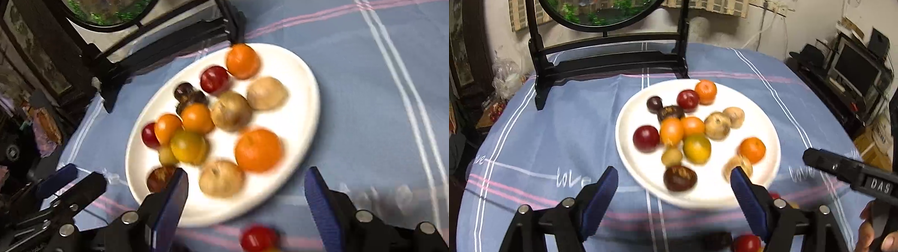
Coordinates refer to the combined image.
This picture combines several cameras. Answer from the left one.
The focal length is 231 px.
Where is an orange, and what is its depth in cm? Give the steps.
Pixel: (243, 61)
Edge pixels: (230, 74), (254, 50)
Size in pixels = √((254 - 230)² + (74 - 50)²) = 34 px
Real size ≈ 4.5 cm
Distance from the camera = focal length · real size / size in pixels = 231 · 4.5 / 34 = 30.6 cm
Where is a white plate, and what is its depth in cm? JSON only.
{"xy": [307, 78], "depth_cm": 23.4}
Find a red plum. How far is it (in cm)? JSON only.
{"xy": [257, 239], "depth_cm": 16.1}
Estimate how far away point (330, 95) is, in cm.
23.8
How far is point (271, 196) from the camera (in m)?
0.202
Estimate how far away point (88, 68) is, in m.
0.432
